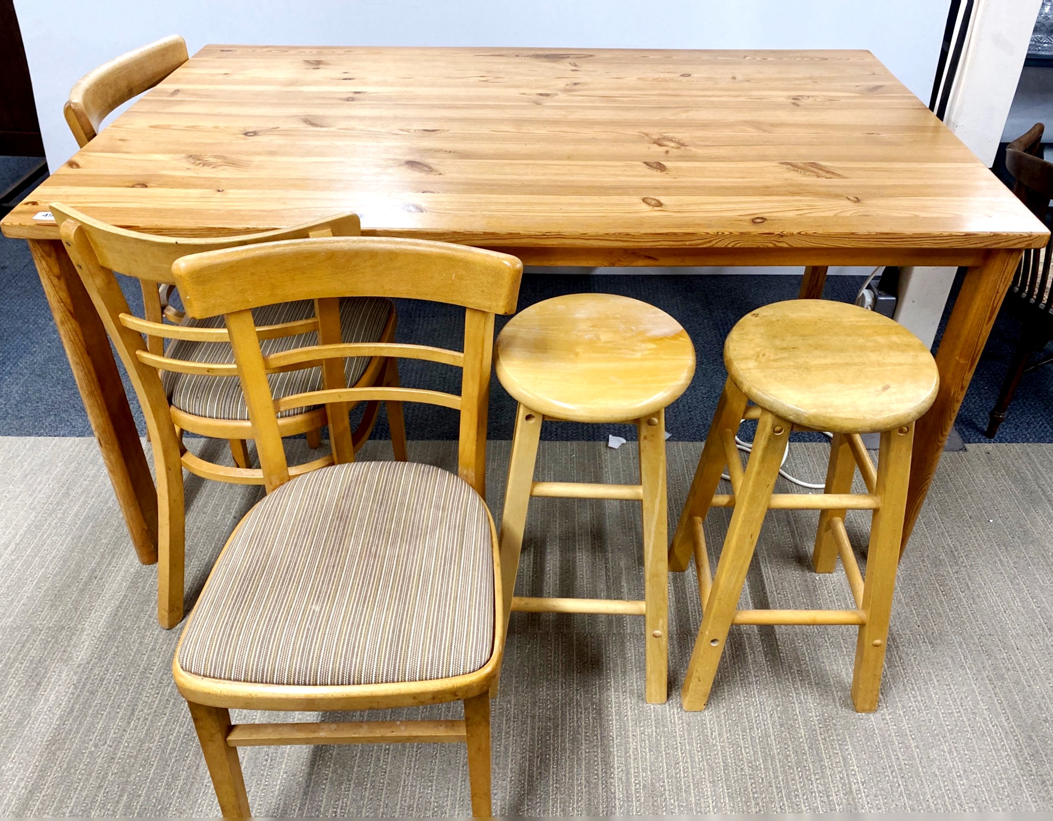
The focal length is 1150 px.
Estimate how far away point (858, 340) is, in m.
1.56
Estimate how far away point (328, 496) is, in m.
1.51
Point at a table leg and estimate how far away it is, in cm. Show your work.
Pixel: (101, 392)
Opposite edges: (48, 240), (155, 559)
Apparent size = √((155 - 48)² + (559 - 240)²) = 336 px
Real size ≈ 50.7 cm
Depth = focal length × real size / apparent size = 1150 × 50.7 / 336 = 173.5 cm
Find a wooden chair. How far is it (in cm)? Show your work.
Pixel: (212, 368)
Opposite edges: (60, 203), (294, 471)
Apparent size = √((294 - 60)² + (471 - 203)²) = 356 px
Real size ≈ 51.4 cm
Depth = focal length × real size / apparent size = 1150 × 51.4 / 356 = 166.0 cm
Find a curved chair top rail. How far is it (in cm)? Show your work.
Pixel: (349, 275)
Opposite edges: (175, 275), (519, 272)
Apparent size = √((519 - 175)² + (275 - 272)²) = 344 px
Real size ≈ 41.6 cm
Depth = focal length × real size / apparent size = 1150 × 41.6 / 344 = 139.1 cm
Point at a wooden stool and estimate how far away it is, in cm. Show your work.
Pixel: (808, 395)
Opposite edges: (700, 707), (842, 303)
Apparent size = √((842 - 700)² + (707 - 303)²) = 428 px
Real size ≈ 58.2 cm
Depth = focal length × real size / apparent size = 1150 × 58.2 / 428 = 156.4 cm
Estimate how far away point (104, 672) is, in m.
1.74
